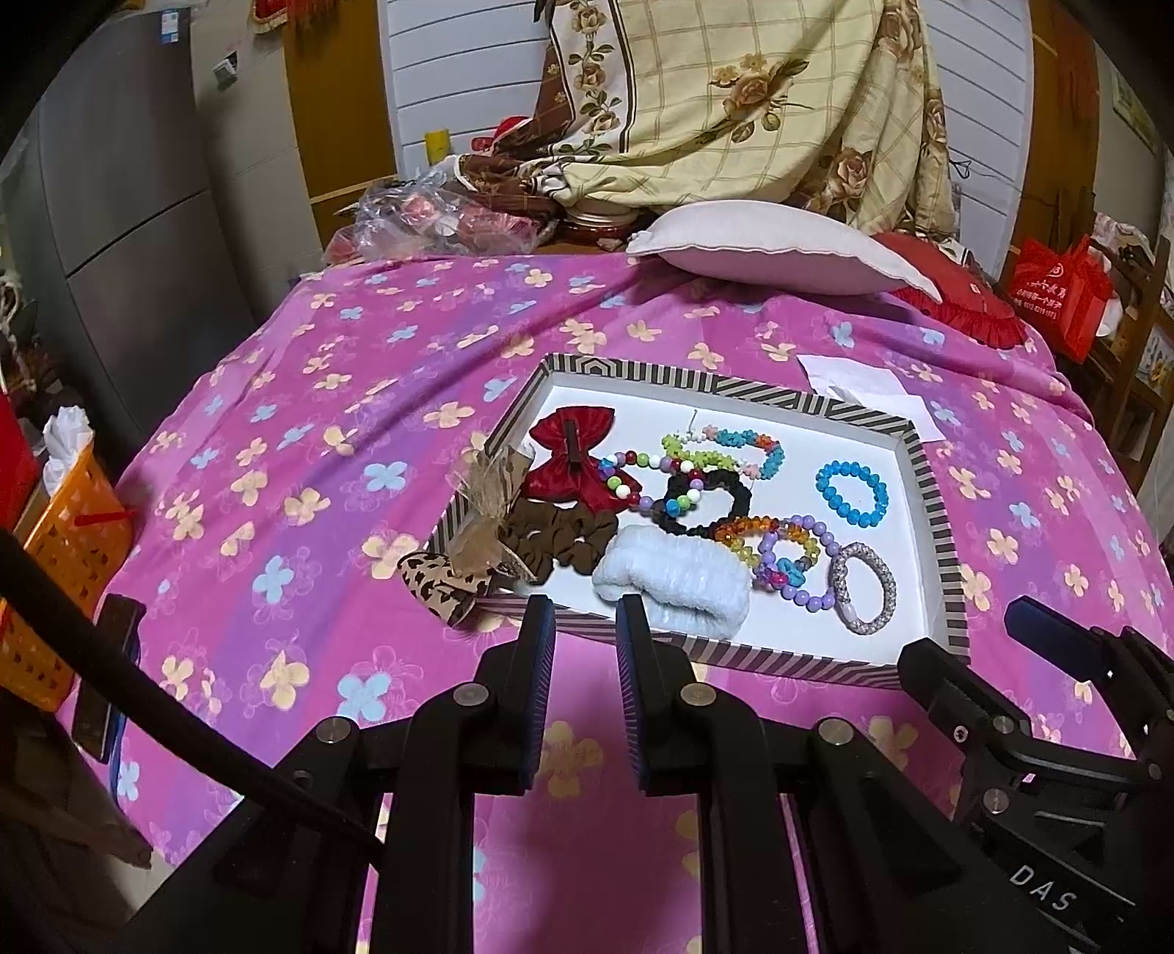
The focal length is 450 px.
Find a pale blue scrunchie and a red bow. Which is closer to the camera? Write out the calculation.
Pale blue scrunchie: at (672, 580), depth ≈ 22.4 cm
Red bow: at (569, 456), depth ≈ 31.6 cm
Depths: 22.4 < 31.6
Closer: pale blue scrunchie
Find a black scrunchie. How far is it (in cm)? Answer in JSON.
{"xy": [709, 500], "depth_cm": 30.9}
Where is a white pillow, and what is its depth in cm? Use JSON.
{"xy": [771, 246], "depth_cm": 43.6}
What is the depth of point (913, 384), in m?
0.41
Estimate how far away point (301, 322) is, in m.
0.54
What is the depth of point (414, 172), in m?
0.93
